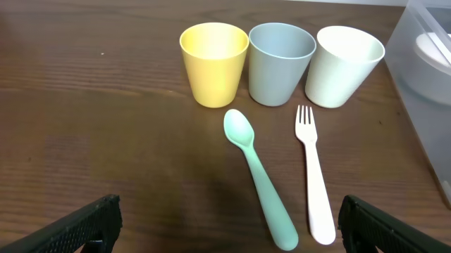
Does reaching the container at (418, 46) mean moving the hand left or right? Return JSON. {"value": "right"}
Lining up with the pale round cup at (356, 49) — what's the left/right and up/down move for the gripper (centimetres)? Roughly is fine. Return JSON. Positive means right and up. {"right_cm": 16, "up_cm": 3}
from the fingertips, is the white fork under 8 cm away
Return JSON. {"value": false}
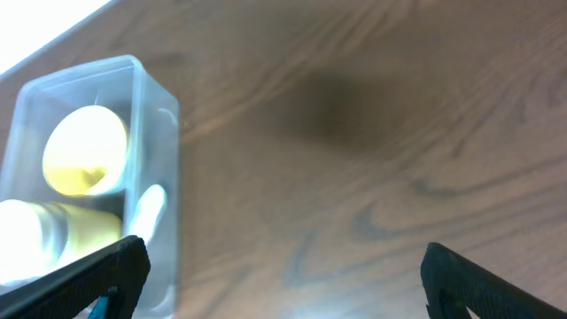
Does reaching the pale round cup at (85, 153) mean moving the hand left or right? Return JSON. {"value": "left"}
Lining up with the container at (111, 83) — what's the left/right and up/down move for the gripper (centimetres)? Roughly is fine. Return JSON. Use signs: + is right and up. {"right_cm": -22, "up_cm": 1}
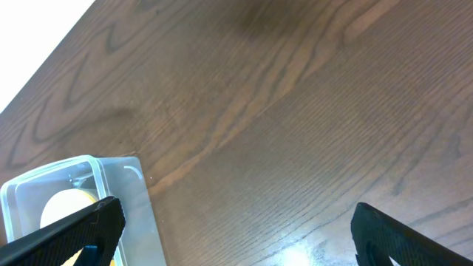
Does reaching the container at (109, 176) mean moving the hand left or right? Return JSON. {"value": "left"}
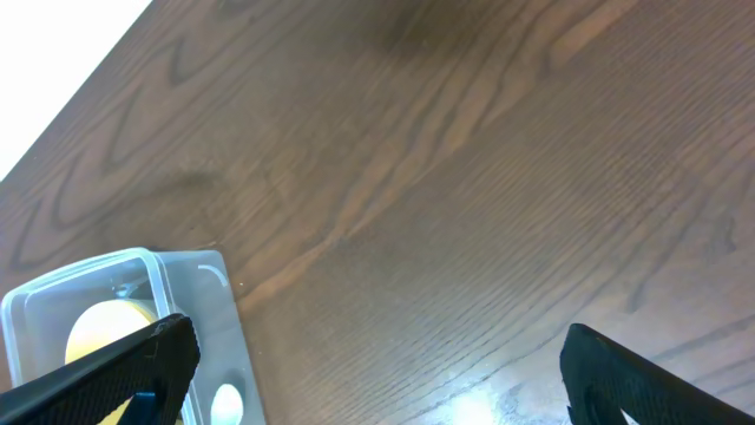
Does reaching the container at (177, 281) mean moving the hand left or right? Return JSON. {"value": "left"}
